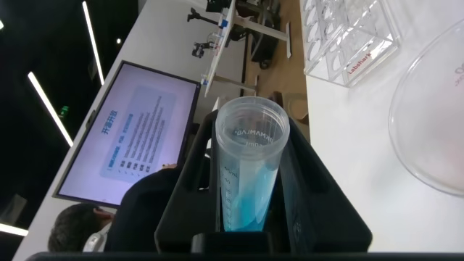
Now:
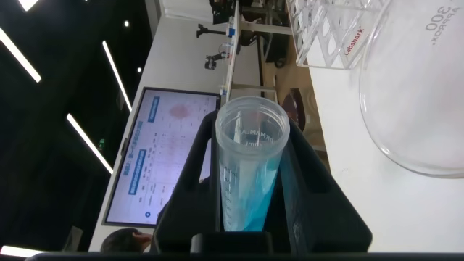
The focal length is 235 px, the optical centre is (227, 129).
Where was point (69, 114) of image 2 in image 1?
[31, 73]
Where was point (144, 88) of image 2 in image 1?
[122, 61]
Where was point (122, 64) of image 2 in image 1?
[100, 30]
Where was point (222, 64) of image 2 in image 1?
[208, 54]
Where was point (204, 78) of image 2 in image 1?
[187, 64]
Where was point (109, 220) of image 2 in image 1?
[61, 192]
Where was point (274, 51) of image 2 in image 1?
[261, 51]
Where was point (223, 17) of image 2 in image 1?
[218, 6]
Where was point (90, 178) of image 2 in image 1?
[46, 146]
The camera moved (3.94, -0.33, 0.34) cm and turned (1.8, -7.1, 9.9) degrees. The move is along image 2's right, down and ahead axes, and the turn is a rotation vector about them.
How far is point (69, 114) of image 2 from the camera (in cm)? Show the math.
Match in image 1: (31, 73)
Lens distortion: small
Corrected for the turn = (31, 73) rotated by (-1.8, 7.1, -9.9) degrees = (71, 114)
Shift in x = 71 − 69 = 2 px, too small to triangulate
Depth by eye ≈ 380.0 cm
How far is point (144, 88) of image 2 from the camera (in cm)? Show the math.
Match in image 1: (122, 61)
Lens distortion: small
Corrected for the turn = (122, 61) rotated by (-1.8, 7.1, -9.9) degrees = (147, 87)
Shift in x = 147 − 144 = 3 px, too small to triangulate
Depth by eye ≈ 338.1 cm
